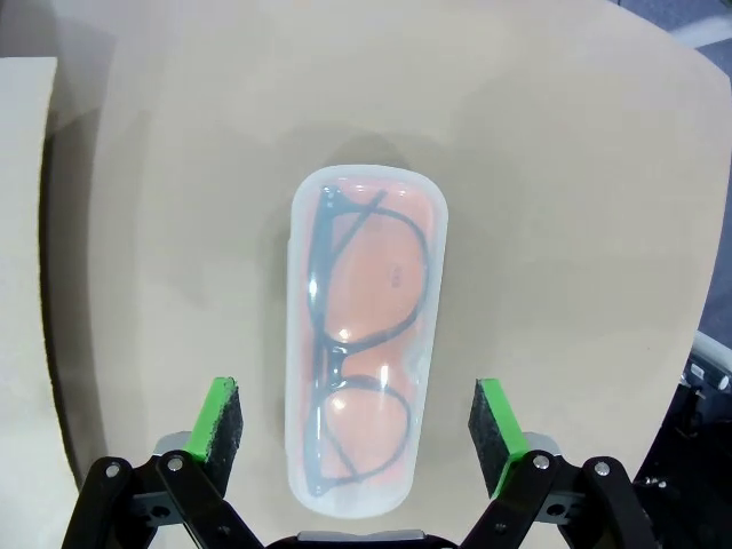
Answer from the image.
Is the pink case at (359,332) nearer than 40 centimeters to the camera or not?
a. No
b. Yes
b. Yes
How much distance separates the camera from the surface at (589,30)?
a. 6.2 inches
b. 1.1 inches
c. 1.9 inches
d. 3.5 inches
a. 6.2 inches
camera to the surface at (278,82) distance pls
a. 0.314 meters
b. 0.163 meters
b. 0.163 meters
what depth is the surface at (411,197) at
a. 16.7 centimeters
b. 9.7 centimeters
a. 16.7 centimeters
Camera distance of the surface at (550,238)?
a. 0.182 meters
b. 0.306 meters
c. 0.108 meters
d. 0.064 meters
a. 0.182 meters
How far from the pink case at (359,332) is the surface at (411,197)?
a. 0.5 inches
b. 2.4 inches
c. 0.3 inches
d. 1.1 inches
b. 2.4 inches
